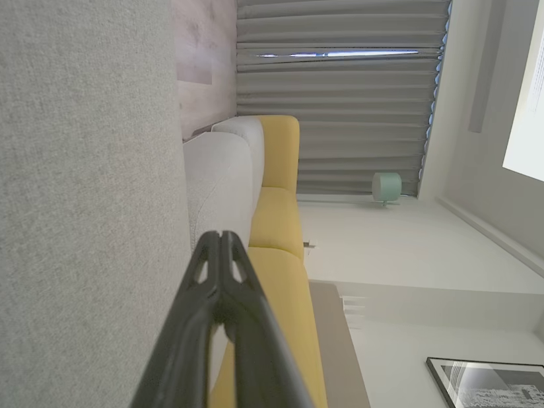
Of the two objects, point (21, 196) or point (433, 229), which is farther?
point (433, 229)

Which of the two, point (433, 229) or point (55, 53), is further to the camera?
point (433, 229)

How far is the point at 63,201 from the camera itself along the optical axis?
0.497 ft

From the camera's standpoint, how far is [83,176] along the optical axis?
0.170 m

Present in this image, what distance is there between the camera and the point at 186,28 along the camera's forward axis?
1580mm

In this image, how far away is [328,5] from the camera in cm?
327.0

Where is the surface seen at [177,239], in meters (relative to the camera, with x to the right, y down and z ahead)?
(-0.106, 0.040, 0.349)

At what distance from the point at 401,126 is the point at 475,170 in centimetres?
79.7

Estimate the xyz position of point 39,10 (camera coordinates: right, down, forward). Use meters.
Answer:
(-0.109, -0.092, 0.135)

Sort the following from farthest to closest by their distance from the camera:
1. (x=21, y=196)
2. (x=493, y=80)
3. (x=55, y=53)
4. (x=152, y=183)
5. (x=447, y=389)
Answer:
(x=493, y=80) → (x=447, y=389) → (x=152, y=183) → (x=55, y=53) → (x=21, y=196)

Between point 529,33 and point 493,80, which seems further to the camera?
point 493,80

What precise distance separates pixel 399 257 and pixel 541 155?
136.6 cm

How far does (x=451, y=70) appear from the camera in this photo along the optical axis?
3407 mm

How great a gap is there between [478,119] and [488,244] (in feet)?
4.167

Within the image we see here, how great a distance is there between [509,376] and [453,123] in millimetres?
2553

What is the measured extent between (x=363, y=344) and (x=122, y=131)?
2.016 metres

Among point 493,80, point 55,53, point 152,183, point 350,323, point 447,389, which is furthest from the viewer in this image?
point 493,80

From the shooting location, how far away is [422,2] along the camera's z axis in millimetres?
3278

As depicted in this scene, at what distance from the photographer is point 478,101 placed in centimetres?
331.9

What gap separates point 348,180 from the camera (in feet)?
12.482

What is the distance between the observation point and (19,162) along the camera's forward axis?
124 millimetres

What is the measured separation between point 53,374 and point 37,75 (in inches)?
5.91

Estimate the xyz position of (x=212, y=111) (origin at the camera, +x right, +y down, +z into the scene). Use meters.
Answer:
(-0.424, -0.666, 2.290)
